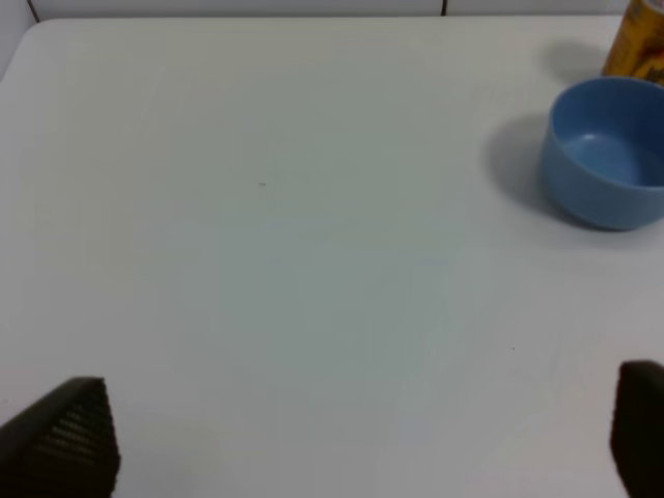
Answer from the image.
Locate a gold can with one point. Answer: <642, 43>
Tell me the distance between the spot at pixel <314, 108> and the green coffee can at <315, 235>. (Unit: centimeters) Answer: green coffee can not visible
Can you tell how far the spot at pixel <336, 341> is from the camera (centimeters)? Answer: 38.2 cm
